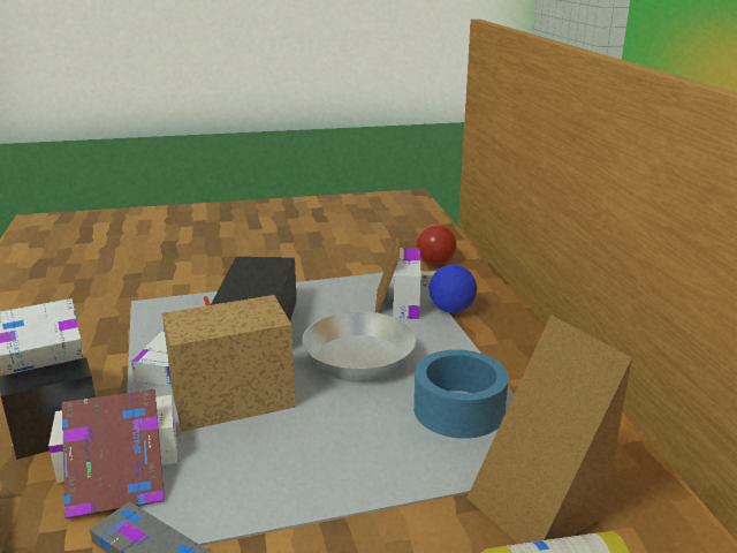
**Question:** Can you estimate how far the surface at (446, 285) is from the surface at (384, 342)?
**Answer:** 122 mm

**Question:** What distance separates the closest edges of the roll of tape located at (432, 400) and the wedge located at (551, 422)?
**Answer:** 61 mm

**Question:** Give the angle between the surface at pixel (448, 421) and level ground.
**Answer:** 90°

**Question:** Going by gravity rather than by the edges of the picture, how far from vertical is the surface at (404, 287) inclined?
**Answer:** 0°

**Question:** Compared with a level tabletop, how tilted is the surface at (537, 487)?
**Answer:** 63°

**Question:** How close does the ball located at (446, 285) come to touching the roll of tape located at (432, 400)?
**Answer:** 156 mm

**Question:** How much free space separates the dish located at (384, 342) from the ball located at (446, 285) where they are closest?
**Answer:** 81 mm

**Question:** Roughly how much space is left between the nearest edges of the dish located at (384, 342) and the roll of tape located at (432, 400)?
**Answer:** 34 mm

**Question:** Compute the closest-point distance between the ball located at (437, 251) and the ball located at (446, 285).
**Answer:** 105 mm

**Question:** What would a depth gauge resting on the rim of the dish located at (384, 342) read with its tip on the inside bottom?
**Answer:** 25 mm

